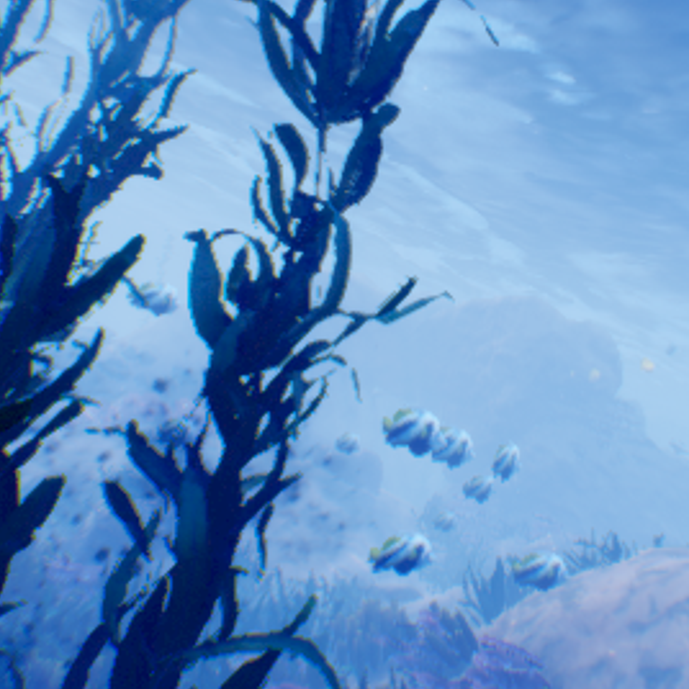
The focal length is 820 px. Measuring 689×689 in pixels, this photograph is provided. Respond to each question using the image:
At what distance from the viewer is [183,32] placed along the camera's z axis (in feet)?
79.3

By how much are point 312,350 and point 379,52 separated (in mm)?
1608

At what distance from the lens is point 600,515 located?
92.3 feet

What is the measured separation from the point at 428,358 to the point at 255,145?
1118cm

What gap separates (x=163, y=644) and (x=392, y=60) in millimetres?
2921

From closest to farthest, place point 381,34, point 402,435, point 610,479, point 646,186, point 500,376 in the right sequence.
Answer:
point 381,34 → point 402,435 → point 646,186 → point 610,479 → point 500,376

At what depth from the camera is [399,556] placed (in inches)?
317

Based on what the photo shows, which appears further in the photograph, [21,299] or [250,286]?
[250,286]

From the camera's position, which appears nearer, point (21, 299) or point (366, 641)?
point (21, 299)

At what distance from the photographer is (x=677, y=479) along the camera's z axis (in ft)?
96.5

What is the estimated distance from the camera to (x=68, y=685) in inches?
173

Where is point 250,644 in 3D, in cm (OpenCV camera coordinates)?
(-34, 118, 382)

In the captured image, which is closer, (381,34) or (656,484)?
(381,34)

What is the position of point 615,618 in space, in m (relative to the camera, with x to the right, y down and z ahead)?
(3.40, 3.28, 10.47)

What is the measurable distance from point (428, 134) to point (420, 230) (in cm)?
1364

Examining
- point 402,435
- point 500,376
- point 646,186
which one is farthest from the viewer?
point 500,376

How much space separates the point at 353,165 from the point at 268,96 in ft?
79.7

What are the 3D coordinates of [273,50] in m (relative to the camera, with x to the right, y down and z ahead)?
(-0.37, -1.58, 4.30)

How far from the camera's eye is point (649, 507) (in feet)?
93.5

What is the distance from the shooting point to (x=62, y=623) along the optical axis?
12389 mm

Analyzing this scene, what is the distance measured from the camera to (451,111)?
75.1 ft

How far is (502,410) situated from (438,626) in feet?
61.6

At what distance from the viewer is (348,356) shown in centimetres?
3324
